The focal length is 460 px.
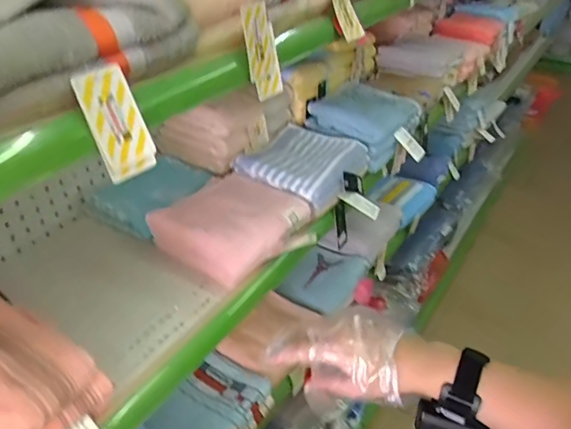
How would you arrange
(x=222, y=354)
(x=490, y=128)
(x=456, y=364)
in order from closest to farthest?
(x=456, y=364), (x=222, y=354), (x=490, y=128)

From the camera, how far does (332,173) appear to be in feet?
2.53

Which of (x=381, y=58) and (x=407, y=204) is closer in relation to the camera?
(x=381, y=58)

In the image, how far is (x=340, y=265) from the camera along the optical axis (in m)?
1.10

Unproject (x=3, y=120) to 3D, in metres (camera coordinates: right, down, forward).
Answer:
(-0.184, -0.061, 0.299)

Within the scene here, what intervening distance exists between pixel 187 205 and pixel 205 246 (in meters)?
0.08

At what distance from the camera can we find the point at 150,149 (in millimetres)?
364

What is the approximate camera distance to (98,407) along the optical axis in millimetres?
459

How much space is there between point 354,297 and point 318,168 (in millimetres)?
420

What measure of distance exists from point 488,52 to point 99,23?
4.942 feet

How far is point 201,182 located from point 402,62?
0.67m

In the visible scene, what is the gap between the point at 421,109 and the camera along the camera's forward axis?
3.406 ft

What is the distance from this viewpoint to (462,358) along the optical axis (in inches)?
17.70

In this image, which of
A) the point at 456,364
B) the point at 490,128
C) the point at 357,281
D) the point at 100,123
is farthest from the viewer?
the point at 490,128

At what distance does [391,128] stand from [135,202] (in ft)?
1.66

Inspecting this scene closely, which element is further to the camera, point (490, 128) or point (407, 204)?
point (490, 128)

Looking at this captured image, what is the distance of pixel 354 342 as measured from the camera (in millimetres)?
463

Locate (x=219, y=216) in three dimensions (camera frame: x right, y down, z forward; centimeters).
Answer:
(-9.7, 0.2, 67.7)

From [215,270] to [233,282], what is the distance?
0.100 feet

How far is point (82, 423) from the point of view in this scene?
45.5 centimetres

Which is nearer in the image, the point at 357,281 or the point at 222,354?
the point at 222,354

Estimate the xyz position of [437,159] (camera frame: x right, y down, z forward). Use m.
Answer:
(0.509, -0.185, 1.543)

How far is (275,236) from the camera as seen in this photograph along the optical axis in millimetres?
662
